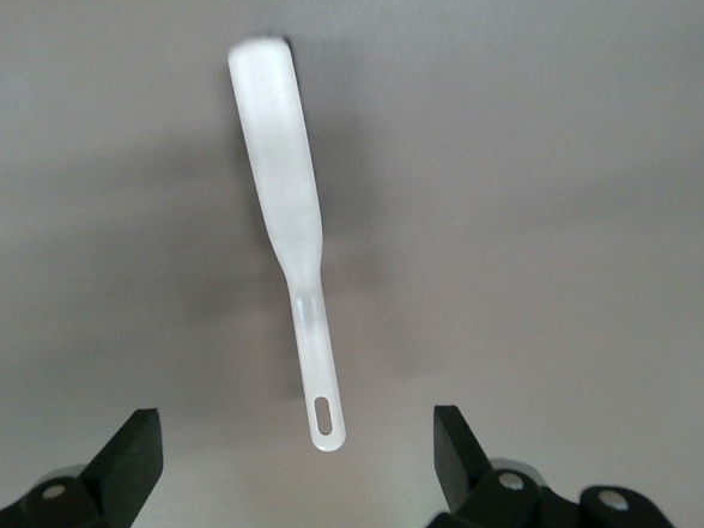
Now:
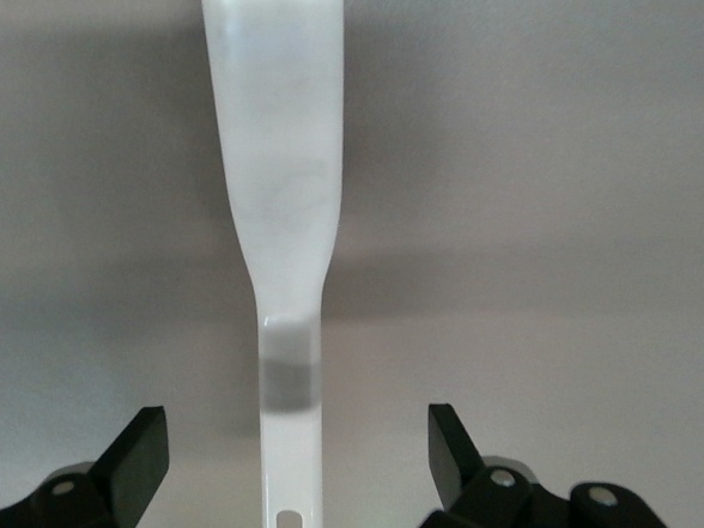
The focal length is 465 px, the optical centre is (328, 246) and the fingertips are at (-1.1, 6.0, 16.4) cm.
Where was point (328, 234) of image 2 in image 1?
[318, 240]
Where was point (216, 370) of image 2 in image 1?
[269, 350]
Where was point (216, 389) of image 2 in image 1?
[270, 364]
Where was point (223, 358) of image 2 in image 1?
[272, 341]
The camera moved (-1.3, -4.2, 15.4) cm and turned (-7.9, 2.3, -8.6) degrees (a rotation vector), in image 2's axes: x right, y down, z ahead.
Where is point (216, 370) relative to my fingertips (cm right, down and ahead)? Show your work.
In image 1: (269, 350)
Lens distortion: small
Without the rotation = (269, 350) rotated by (7.9, -2.3, 8.6) degrees = (241, 274)
Shift in y = 274 - 370 = -96 px
Pixels from centre = 274 - 246 = 28 px
Depth = (focal length * move down - pixels from centre * move ahead) / shift = (465 * (-4.2) - 28 * 15.4) / (-96) = (-1953 - 431.2) / (-96) = -2384.2 / (-96) = 24.8 cm
Right of the camera = (x - centre x) * depth / focal length = (216 - 328) * 24.8 / 465 = -6.0 cm
Down from the camera = (y - centre y) * depth / focal length = (370 - 246) * 24.8 / 465 = 6.6 cm
Offset = (right, down, depth) - fingertips = (-6.0, 6.6, 24.8) - (-1.1, 6.0, 16.4) = (-4.9, 0.6, 8.4) cm
Between the fingers? no
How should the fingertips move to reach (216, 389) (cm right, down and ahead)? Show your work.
In image 1: (270, 364)
Lens distortion: small
Without the rotation = (270, 364) rotated by (7.9, -2.3, 8.6) degrees = (241, 287)
Shift in y = 287 - 389 = -102 px
Pixels from centre = 287 - 246 = 41 px
Depth = (focal length * move down - pixels from centre * move ahead) / shift = (465 * (-4.2) - 41 * 15.4) / (-102) = (-1953 - 631.4) / (-102) = -2584.4 / (-102) = 25.3 cm
Right of the camera ≈ -6.2 cm
Down from the camera ≈ 7.9 cm
Offset = (right, down, depth) - fingertips = (-6.2, 7.9, 25.3) - (-1.1, 6.0, 16.4) = (-5.1, 1.9, 8.9) cm
Between the fingers? no
